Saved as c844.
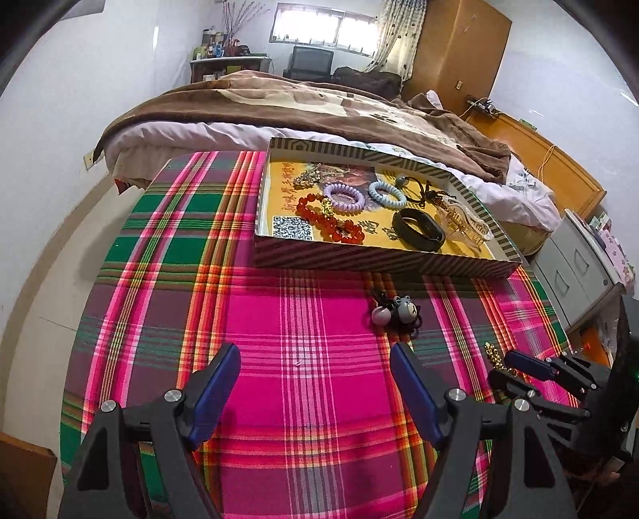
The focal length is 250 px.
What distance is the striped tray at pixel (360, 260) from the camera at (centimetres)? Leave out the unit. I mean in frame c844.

20.4

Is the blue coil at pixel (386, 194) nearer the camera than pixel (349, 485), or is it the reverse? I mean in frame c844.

pixel (349, 485)

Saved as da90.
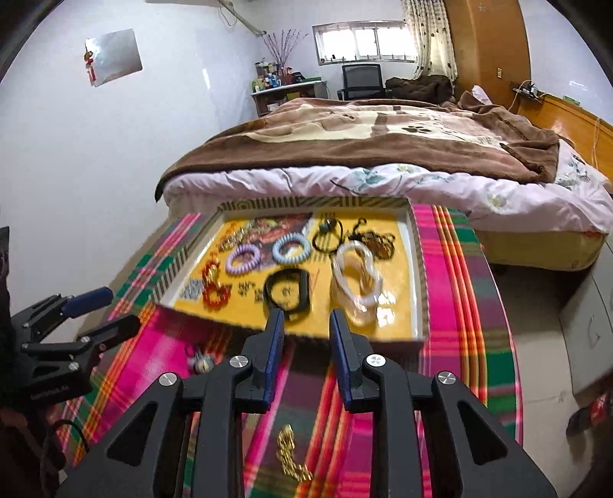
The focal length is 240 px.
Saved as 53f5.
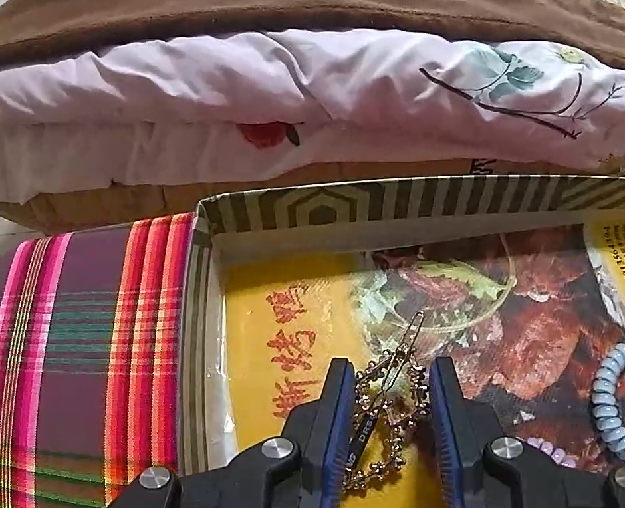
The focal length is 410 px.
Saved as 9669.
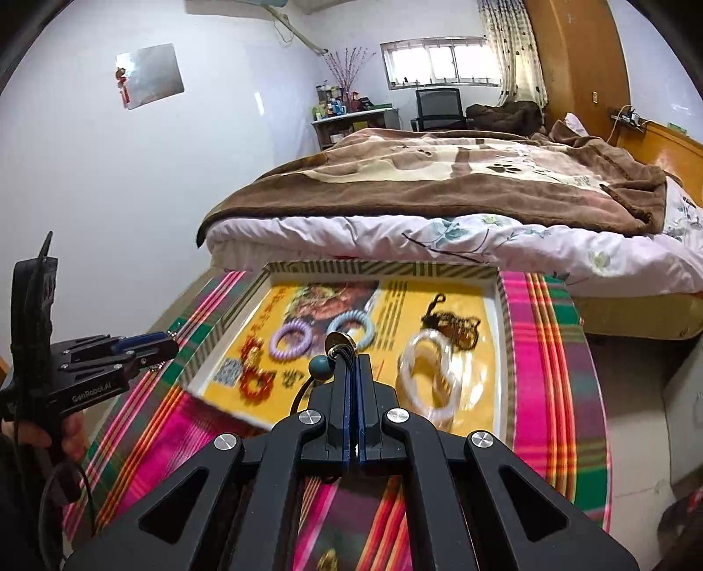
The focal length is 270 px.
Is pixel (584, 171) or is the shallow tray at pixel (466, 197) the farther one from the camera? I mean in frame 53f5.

pixel (584, 171)

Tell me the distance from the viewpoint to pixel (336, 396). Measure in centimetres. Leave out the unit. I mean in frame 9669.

9.3

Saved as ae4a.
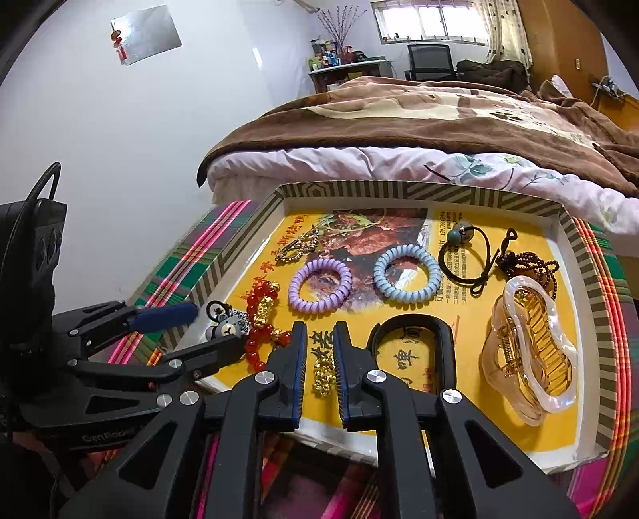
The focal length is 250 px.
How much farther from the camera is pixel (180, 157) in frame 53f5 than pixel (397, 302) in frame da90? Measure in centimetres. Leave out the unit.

20.3

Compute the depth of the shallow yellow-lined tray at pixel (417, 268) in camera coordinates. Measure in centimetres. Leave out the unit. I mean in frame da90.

24.7

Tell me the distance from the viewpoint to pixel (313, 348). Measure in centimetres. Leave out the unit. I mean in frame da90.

22.0

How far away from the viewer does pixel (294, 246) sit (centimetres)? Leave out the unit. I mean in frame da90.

33.1

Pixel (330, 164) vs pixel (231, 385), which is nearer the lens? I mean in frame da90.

pixel (231, 385)

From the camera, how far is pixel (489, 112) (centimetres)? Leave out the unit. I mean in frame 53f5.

37.3

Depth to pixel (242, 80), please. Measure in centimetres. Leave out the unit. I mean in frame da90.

191.5

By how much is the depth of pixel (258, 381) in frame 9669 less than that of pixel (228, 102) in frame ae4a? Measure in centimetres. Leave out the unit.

103.5

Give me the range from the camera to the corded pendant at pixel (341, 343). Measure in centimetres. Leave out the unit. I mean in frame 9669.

13.3

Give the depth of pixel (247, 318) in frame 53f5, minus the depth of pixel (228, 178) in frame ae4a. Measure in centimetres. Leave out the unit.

-53.2

